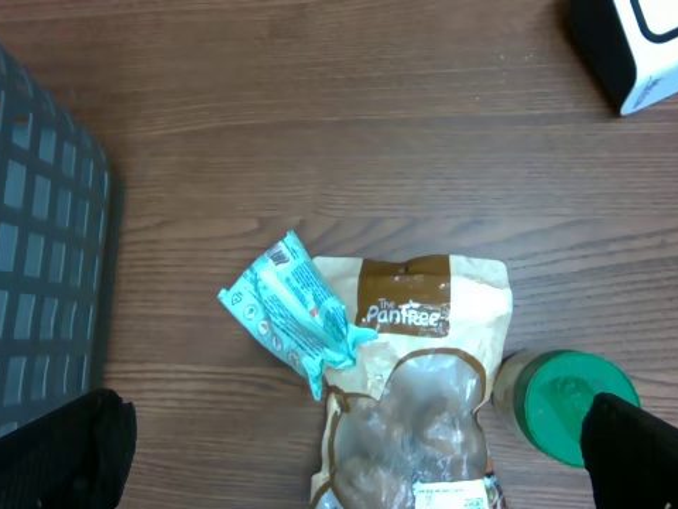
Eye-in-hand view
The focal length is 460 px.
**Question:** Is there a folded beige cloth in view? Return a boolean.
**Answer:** false

**Question:** Checking: how far is the spot at 581,65 from my camera right now? Reply in plain English.
**Answer:** It's 38.8 centimetres away.

**Question:** Locate a snack pouch with one point. (Use 'can't see it' if it's out of view.)
**Answer:** 415,382

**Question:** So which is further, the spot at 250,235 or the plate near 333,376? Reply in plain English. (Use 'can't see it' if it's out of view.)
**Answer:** can't see it

